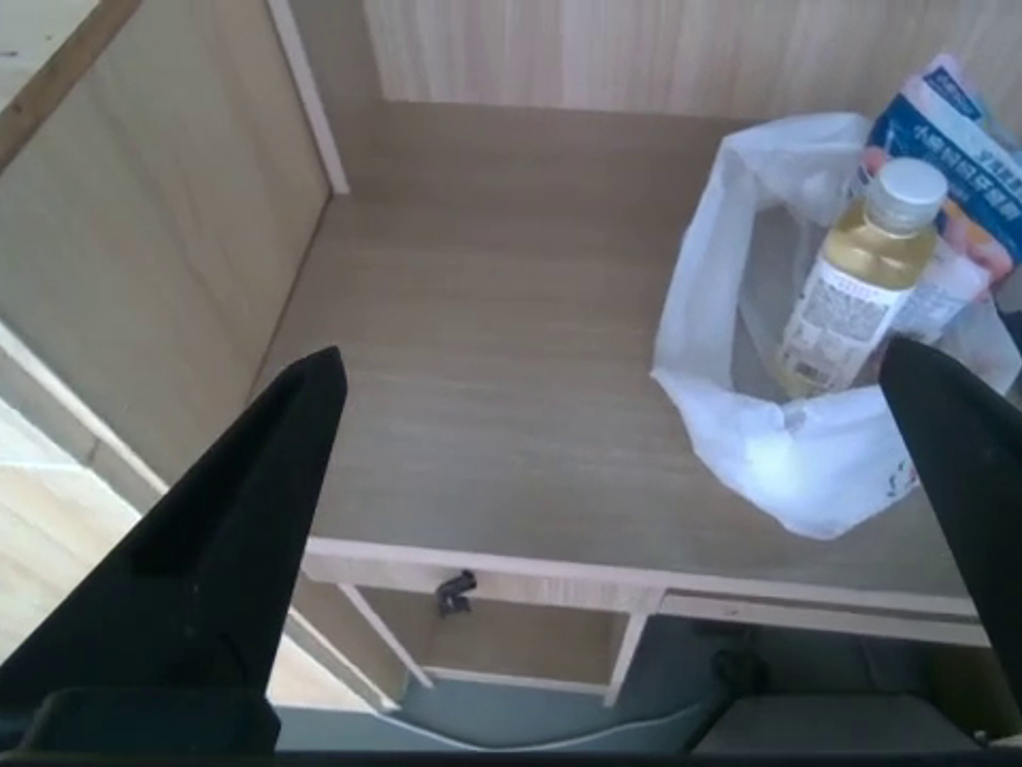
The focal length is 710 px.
> After a pan to centre the bottle seen at (874, 258) that stops halfway, on which side of centre does the bottle seen at (874, 258) remain, right or left?
Right.
> Would a small pan to the right move the packet seen at (1020, 199) closer to the edge of the picture?
No.
